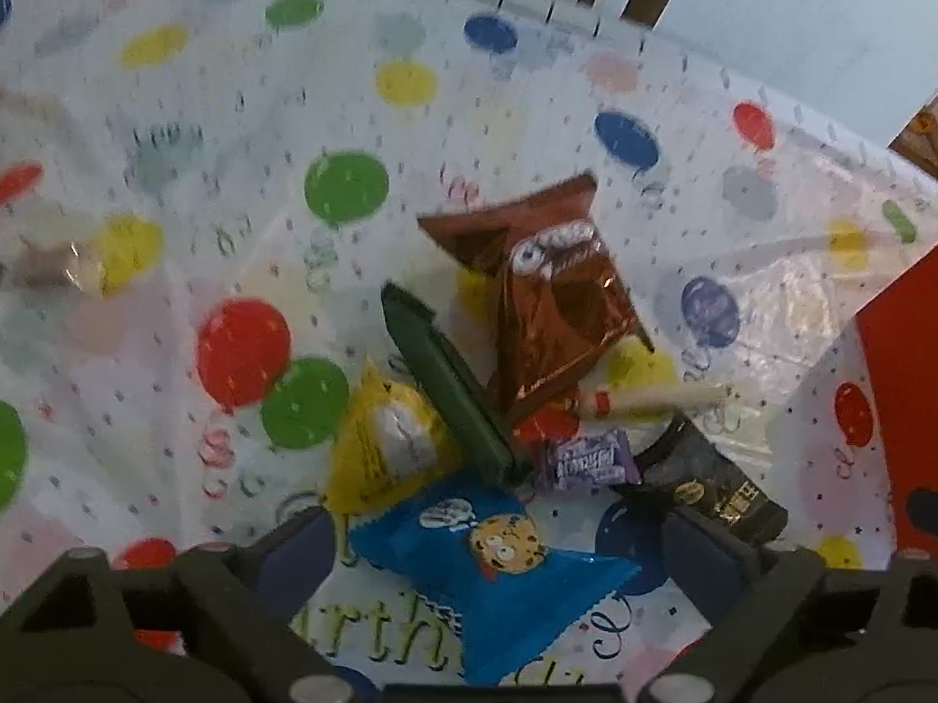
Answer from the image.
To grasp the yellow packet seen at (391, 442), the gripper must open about 37 millimetres.
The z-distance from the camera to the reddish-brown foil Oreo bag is 238 millimetres.
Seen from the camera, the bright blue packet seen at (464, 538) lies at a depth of 186 millimetres.
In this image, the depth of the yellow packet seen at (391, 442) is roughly 195 millimetres.
